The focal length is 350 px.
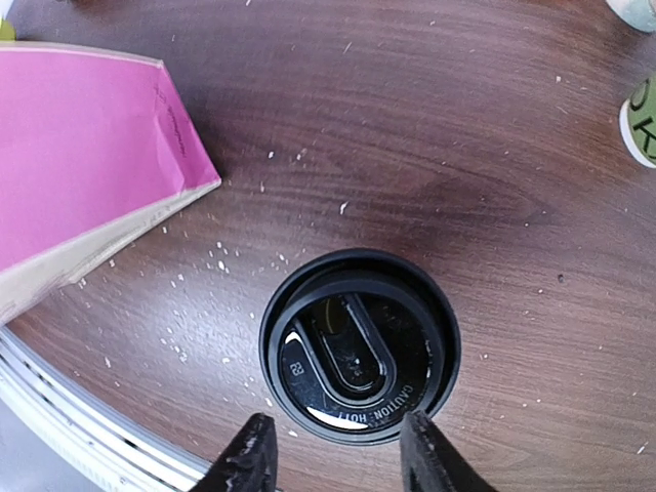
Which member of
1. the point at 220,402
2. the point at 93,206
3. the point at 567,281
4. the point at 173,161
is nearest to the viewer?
the point at 93,206

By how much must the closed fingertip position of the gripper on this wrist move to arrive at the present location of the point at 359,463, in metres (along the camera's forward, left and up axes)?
(0.147, -0.019, -0.121)

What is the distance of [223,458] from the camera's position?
66 mm

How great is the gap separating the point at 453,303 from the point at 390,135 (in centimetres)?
12.4

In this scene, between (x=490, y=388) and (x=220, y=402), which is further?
(x=220, y=402)

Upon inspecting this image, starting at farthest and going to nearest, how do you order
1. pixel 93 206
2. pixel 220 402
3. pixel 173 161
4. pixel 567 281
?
pixel 220 402, pixel 567 281, pixel 173 161, pixel 93 206

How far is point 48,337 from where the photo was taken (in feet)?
0.991

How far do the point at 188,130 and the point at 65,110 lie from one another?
0.349ft

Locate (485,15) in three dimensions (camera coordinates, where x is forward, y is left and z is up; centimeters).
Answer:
(21.7, -12.1, 18.0)

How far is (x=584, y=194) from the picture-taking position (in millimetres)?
207

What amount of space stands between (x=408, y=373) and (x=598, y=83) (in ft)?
0.866

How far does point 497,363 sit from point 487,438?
6.4cm

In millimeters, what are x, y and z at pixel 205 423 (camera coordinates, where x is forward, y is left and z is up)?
(263, 111, -158)

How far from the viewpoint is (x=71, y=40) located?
29.7 cm

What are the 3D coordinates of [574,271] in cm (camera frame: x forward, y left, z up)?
(20.9, -17.4, -2.0)

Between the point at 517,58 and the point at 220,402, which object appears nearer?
the point at 517,58

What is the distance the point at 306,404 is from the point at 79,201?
0.430 ft

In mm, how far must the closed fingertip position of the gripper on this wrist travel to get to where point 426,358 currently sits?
55

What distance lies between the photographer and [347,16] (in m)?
0.236

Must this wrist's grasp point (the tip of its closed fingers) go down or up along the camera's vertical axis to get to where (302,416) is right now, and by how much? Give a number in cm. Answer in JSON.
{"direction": "down", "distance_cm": 2.3}

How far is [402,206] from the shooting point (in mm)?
232

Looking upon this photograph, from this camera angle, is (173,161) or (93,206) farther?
(173,161)

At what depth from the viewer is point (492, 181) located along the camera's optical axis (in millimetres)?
220

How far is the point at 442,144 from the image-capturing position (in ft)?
0.741

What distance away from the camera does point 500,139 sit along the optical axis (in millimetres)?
218

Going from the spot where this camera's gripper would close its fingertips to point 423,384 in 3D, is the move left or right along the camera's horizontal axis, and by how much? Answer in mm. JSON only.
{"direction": "right", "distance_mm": 36}

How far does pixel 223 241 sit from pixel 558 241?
246 mm
